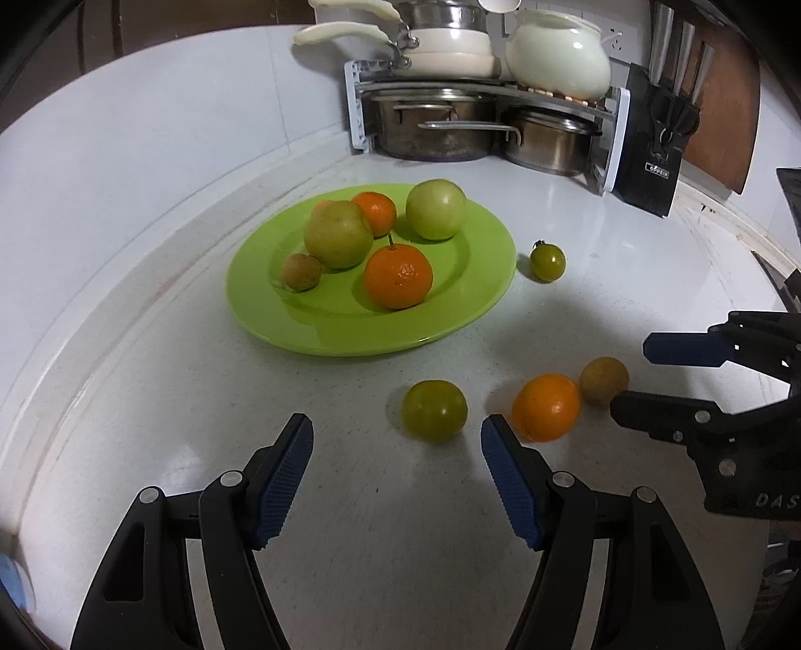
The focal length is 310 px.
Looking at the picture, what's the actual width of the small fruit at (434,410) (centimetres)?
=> 3.0 cm
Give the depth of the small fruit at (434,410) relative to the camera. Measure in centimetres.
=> 12.8 cm
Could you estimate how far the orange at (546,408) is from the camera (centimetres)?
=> 11.9 cm
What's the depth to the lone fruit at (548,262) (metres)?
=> 0.198 m
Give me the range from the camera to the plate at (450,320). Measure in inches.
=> 6.6 in
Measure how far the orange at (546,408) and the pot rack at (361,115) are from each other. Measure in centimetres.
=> 48.7 cm
